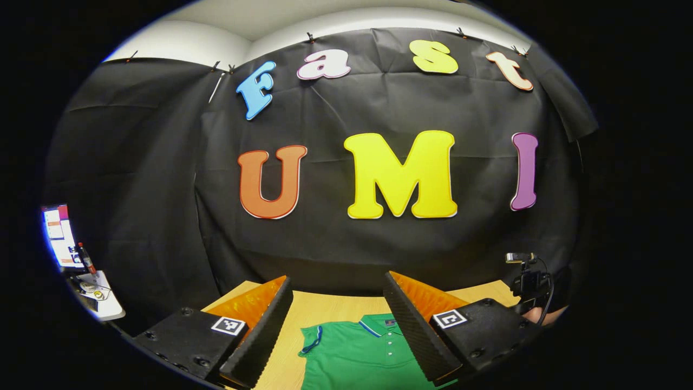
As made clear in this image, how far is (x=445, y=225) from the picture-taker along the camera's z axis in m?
0.452

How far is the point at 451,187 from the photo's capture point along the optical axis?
1.461 feet

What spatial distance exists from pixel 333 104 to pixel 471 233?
65.5 cm

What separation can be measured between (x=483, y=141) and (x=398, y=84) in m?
0.353

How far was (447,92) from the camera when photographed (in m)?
0.416

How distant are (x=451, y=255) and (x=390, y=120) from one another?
0.520 m

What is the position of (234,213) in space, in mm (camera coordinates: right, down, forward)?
(-427, 72, 571)

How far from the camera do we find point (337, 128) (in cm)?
50.2

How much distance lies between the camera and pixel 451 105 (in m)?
0.419

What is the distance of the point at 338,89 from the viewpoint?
484 millimetres

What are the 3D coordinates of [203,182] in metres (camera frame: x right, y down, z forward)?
(-0.616, -0.075, 0.569)

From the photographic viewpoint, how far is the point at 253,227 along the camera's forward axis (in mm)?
560

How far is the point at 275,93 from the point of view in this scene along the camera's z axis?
519 mm

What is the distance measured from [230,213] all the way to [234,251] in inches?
7.36

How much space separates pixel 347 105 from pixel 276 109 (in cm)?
26.3

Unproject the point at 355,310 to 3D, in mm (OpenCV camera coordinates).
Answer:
(34, 411, 444)

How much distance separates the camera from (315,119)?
1.679 feet

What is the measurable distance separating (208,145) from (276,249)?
589 mm
